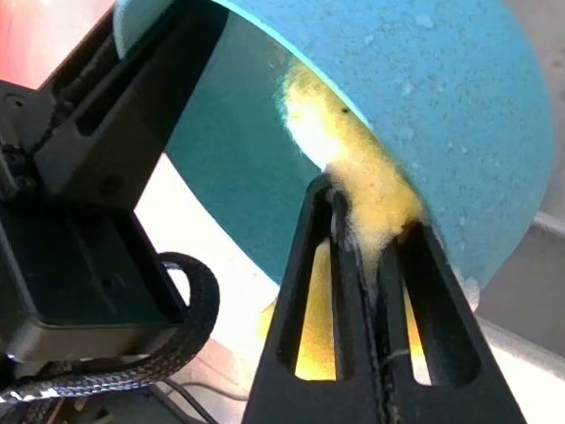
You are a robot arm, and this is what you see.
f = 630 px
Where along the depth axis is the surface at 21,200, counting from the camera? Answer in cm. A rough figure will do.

18 centimetres

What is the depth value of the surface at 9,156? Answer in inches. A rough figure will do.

7 inches

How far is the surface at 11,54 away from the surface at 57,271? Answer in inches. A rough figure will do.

16 inches

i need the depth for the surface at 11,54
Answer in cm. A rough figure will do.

53 centimetres

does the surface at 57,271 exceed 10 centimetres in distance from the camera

yes

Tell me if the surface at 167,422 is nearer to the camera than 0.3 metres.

no

